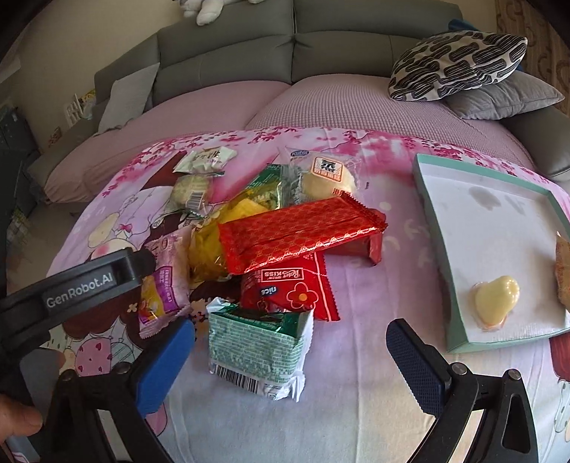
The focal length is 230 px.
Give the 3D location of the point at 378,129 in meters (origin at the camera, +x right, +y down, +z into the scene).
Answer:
(0.170, -0.192, 0.371)

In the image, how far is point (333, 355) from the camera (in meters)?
0.145

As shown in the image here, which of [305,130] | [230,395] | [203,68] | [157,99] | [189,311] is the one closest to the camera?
[230,395]

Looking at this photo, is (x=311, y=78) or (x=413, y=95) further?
(x=311, y=78)

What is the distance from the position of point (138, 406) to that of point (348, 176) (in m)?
0.235

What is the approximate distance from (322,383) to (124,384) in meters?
0.127

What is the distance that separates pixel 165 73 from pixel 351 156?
1.198 meters

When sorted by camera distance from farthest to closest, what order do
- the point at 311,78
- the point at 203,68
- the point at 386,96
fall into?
the point at 203,68, the point at 311,78, the point at 386,96

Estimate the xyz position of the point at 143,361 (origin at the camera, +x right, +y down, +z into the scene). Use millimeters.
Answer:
(-54, 47, 64)

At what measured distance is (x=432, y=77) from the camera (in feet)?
1.163

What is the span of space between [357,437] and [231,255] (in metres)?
0.151

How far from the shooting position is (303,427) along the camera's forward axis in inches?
4.42

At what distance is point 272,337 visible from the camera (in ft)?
0.384

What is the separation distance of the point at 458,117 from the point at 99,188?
3.870 feet

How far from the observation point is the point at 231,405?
0.420 ft

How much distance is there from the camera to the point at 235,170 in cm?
31.2

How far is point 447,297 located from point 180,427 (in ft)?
0.765

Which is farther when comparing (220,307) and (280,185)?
(280,185)

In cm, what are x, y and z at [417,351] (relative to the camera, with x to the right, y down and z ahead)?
(5.3, 4.6, 7.1)

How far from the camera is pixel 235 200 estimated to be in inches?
7.84

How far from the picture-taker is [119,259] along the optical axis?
8.3cm

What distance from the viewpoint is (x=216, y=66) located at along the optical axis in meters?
0.812

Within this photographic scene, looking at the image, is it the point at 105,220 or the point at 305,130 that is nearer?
the point at 105,220
